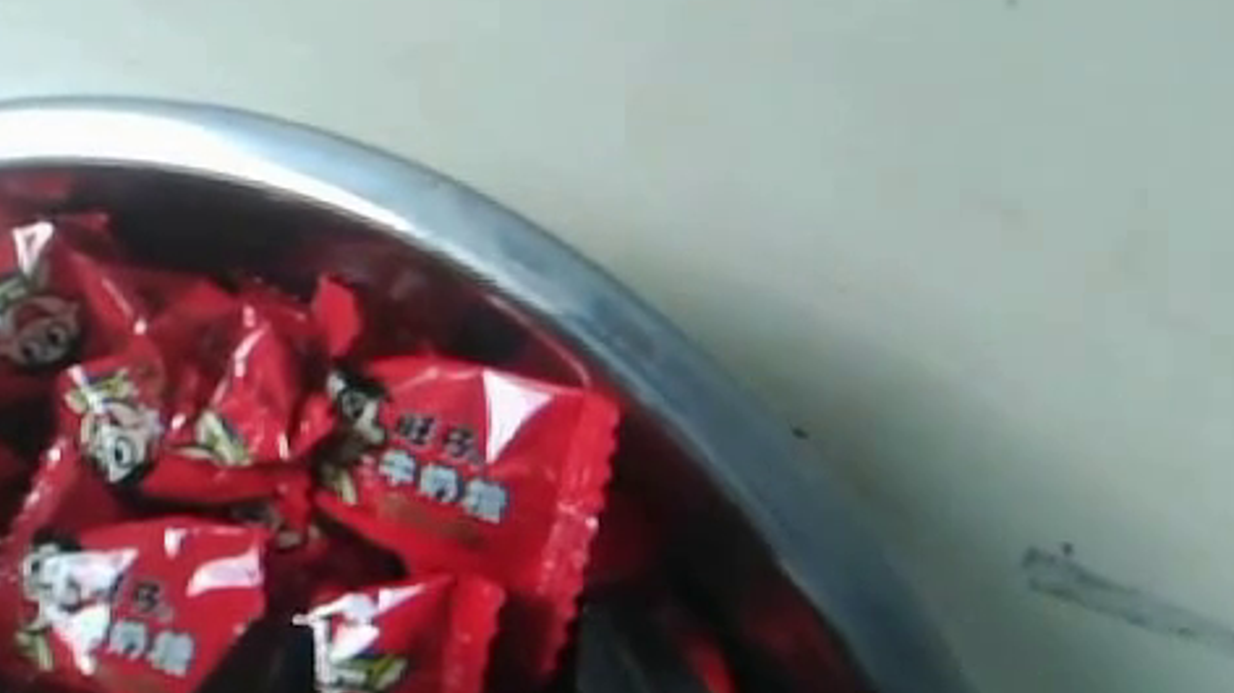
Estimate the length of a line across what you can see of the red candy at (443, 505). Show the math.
Physical size ~ 3.0 cm
Endpoints: (322, 477), (590, 539)
Size in the image = sqrt((590 - 322)**2 + (539 - 477)**2) = 275 px
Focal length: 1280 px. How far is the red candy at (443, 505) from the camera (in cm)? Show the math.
Depth = focal length * physical size / size in the image = 1280 * 3.0 / 275 = 14.0 cm
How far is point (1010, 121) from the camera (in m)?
0.153
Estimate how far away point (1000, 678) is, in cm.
14.2
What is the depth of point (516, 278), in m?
0.128
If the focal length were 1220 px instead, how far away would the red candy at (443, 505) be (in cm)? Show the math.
Depth = focal length * physical size / size in the image = 1220 * 3.0 / 275 = 13.3 cm
